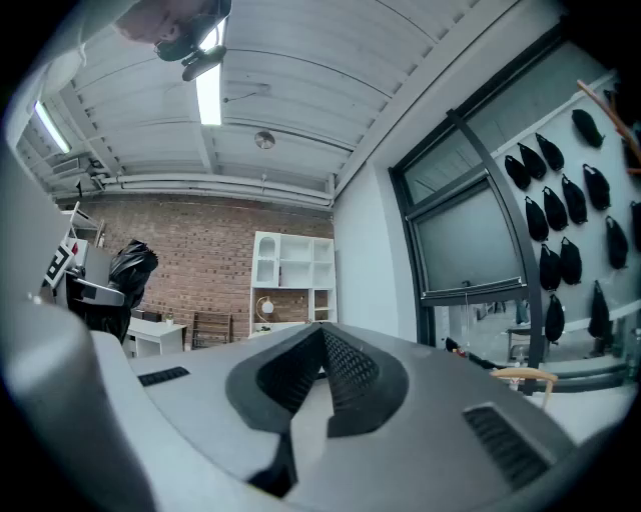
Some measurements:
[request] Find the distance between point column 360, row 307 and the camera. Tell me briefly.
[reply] Around 1.67 m.
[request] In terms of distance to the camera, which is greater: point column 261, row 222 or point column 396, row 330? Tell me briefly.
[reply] I think point column 261, row 222.
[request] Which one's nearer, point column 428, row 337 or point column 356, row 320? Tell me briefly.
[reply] Going with point column 428, row 337.
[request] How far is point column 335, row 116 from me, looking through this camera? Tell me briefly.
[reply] Looks like 1.41 m.
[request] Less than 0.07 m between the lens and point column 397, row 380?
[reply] yes
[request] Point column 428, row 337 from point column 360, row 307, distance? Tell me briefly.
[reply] They're about 0.80 m apart.
